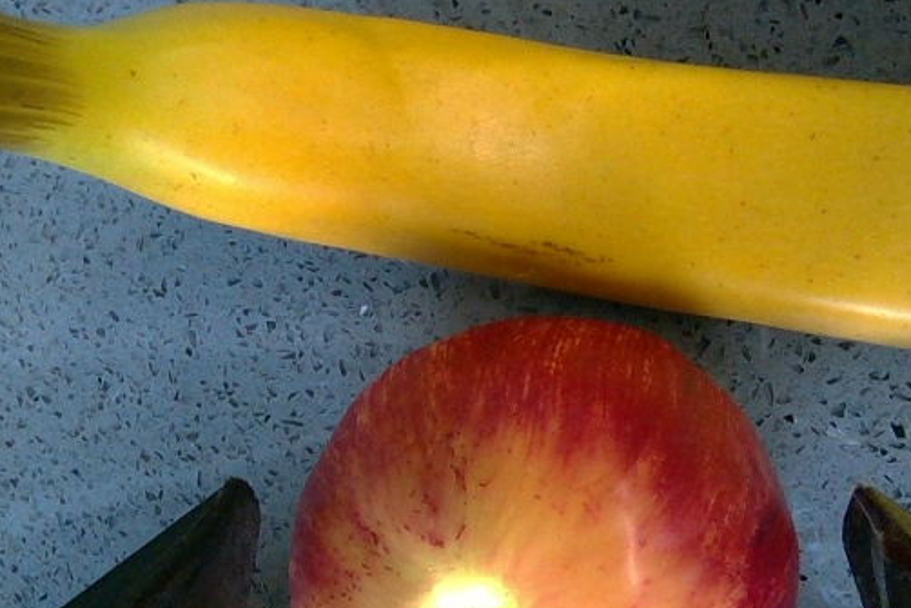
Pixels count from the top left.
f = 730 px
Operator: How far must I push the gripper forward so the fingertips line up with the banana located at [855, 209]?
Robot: That'd be 1.8 centimeters.
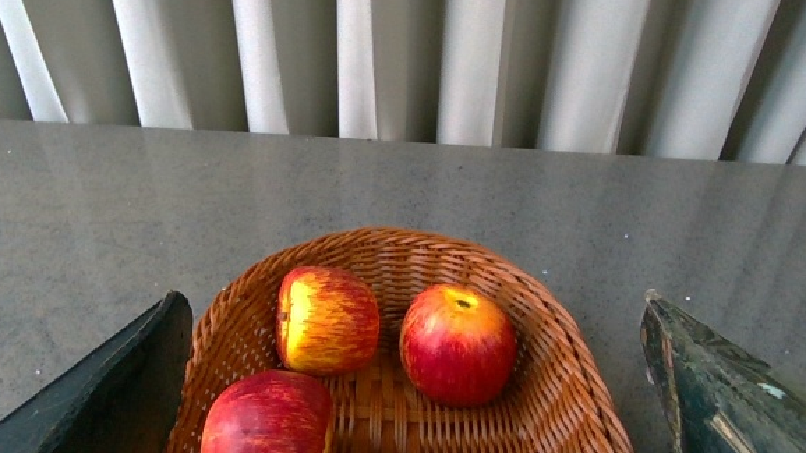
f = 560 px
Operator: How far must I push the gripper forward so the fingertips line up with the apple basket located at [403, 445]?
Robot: That'd be 13.1 centimeters.
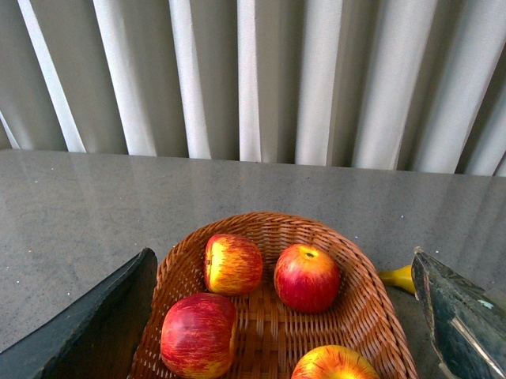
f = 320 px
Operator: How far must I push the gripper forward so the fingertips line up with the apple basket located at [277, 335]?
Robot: That'd be 13.1 centimeters.
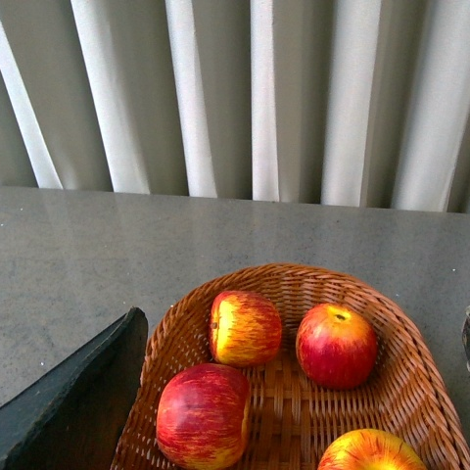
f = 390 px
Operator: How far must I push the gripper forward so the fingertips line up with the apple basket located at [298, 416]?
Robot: That'd be 13.1 centimeters.
